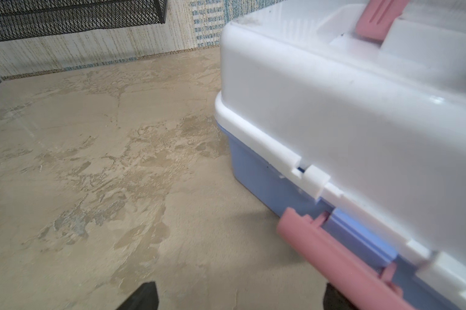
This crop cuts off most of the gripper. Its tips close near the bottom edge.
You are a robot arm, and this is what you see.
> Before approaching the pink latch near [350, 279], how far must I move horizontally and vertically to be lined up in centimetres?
3.6 right / 3.1 up
